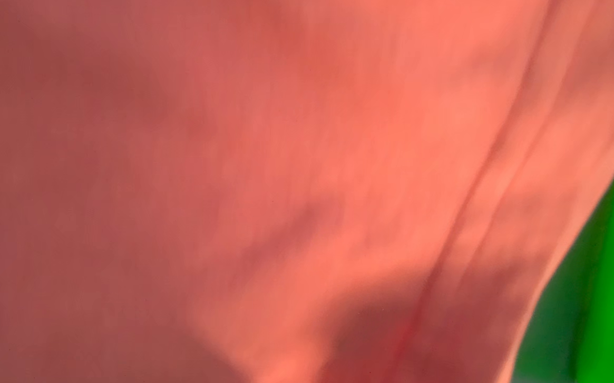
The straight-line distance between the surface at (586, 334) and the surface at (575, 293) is 1.3 in.
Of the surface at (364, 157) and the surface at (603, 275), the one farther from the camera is the surface at (603, 275).
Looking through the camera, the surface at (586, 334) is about 9.6 in away.
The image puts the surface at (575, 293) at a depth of 9.1 in.
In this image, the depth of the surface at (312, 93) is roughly 3.0 in.
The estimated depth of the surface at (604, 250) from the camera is 9.5 in.
